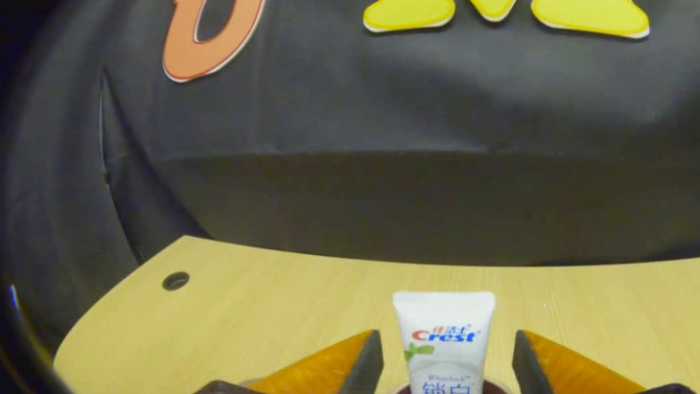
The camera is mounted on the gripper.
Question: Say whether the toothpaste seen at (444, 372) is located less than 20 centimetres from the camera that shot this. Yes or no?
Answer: yes

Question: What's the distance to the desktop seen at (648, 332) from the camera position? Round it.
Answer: 18 centimetres

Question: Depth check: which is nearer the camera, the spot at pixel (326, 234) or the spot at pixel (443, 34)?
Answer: the spot at pixel (443, 34)

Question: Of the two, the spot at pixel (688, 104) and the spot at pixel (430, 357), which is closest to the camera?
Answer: the spot at pixel (430, 357)

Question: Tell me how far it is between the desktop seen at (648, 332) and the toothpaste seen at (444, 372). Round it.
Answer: 29 centimetres

